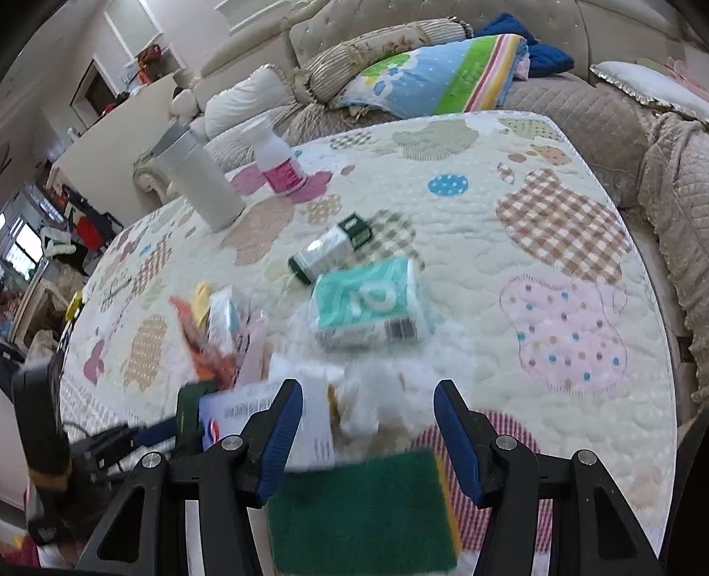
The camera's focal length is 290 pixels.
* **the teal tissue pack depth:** 0.18m
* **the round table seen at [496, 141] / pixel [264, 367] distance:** not visible
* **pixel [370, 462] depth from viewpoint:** 0.12m
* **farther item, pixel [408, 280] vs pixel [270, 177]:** pixel [270, 177]
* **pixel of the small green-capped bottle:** [331, 248]
